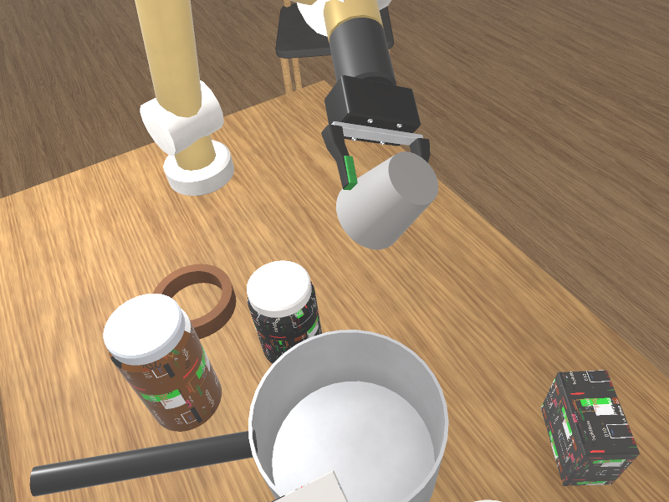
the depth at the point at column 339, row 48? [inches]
21.0in
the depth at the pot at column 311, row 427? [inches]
21.2in
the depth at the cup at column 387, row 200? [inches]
18.3in
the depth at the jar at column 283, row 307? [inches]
20.0in
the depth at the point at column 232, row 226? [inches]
29.6in
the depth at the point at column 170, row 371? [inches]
18.4in
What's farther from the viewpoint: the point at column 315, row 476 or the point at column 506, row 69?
The point at column 506, row 69
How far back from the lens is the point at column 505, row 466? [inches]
19.8in
